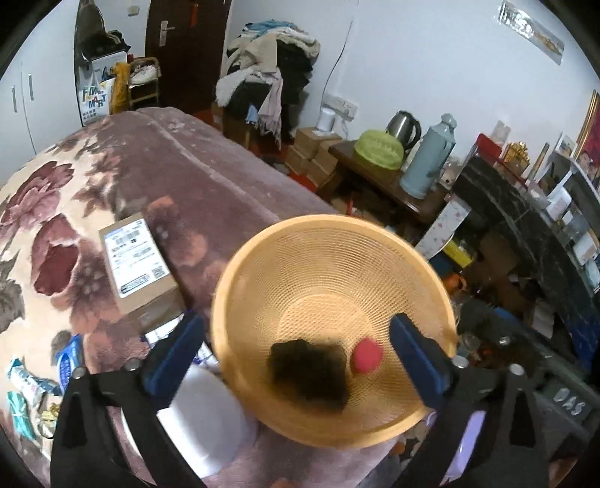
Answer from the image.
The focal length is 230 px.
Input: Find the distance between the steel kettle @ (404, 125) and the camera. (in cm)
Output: 99.1 cm
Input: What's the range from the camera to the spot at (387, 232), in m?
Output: 0.308 m
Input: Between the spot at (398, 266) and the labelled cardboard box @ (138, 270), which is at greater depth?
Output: the spot at (398, 266)
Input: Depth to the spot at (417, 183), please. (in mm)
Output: 804 mm
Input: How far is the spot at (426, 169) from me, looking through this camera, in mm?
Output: 748 mm
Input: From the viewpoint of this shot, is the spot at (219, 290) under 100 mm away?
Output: nope
